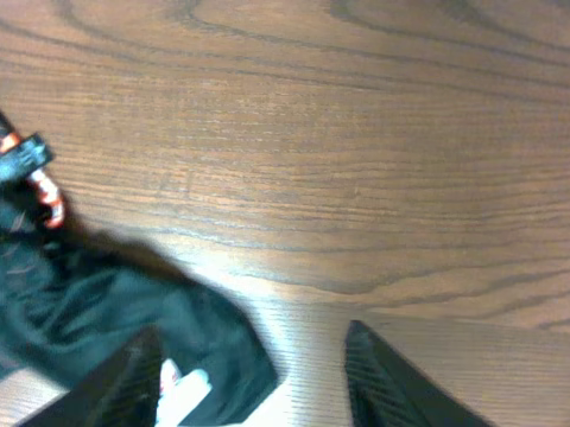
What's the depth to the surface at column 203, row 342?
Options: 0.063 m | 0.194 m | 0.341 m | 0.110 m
0.341 m
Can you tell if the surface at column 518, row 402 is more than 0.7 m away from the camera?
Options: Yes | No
No
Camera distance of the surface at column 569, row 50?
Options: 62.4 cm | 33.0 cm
33.0 cm
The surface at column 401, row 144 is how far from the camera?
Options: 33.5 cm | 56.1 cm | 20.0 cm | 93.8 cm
33.5 cm
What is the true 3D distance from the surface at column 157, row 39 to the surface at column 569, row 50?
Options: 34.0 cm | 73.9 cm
34.0 cm
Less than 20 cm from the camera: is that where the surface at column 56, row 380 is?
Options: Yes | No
No
